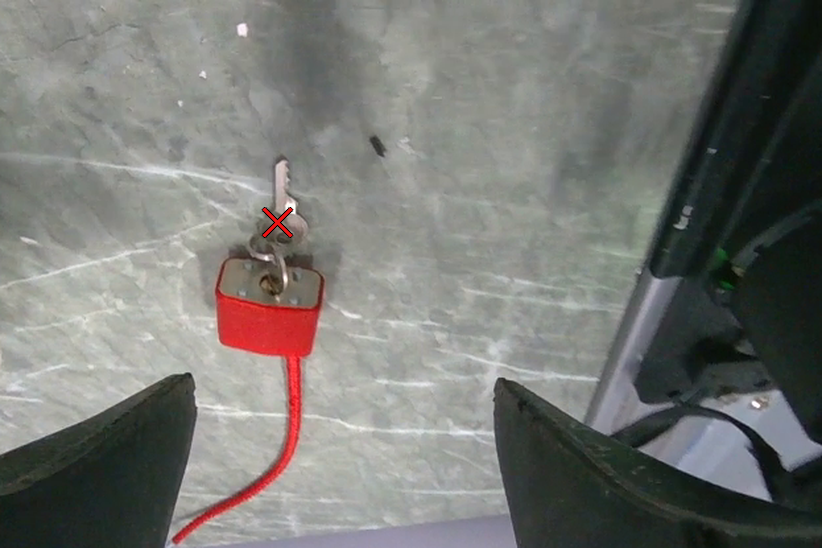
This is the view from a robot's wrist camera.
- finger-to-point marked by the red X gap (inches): 2.3
